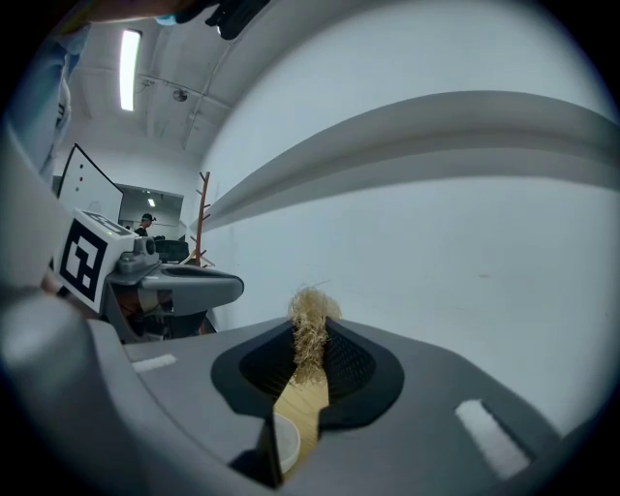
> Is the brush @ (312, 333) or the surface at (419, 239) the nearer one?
the brush @ (312, 333)
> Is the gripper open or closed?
It looks mostly closed, with its black jaws around a straw-coloured bristly object.
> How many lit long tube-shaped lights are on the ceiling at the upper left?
There is one.
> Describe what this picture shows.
A fisheye view from a grey gripper with black jaws holding a light wooden or bamboo object with a bushy, straw-coloured bristly end, near a white wall, with another grey device bearing a black-and-white marker to the left and a room behind it.
